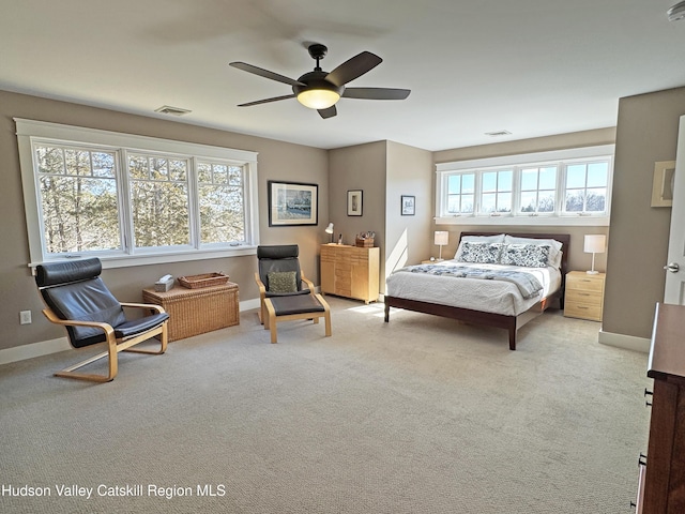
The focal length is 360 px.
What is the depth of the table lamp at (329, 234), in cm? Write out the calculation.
Edges: (330, 222), (330, 243)
Real size ≈ 36.3 cm
Size in pixels = 243 − 222 = 21 px
Distance from the camera = focal length × real size ÷ size in pixels = 360 × 36.3 ÷ 21 = 622.3 cm
